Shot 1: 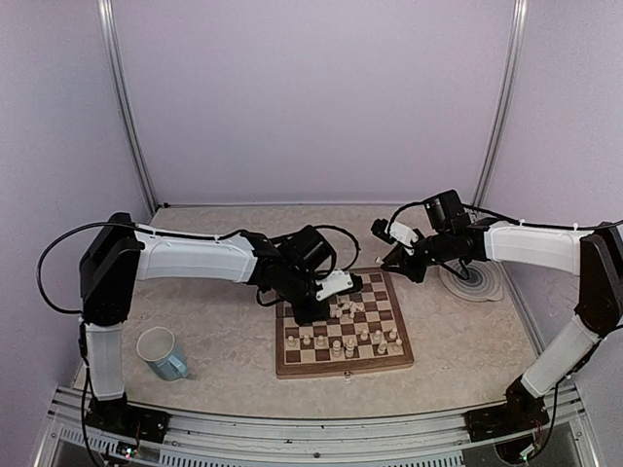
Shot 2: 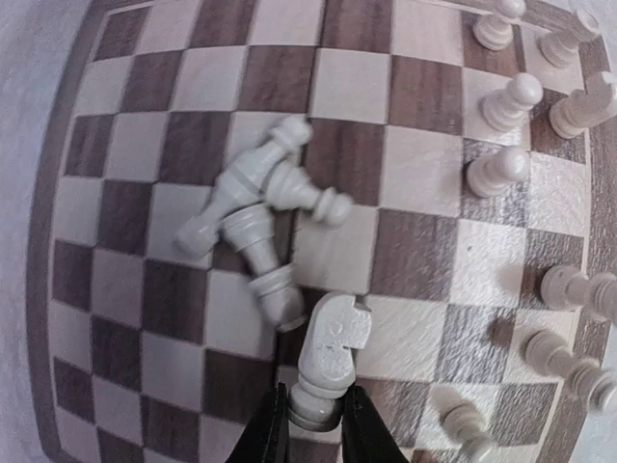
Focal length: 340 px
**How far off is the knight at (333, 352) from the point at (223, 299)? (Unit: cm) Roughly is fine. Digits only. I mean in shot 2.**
5

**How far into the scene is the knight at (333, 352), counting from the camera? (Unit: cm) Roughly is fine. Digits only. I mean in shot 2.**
8

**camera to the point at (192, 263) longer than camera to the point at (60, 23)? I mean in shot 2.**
No

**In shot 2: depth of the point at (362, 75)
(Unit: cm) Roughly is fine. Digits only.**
12

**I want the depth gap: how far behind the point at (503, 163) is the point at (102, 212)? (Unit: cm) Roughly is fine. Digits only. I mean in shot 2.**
4

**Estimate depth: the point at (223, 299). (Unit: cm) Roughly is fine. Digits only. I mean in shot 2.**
12

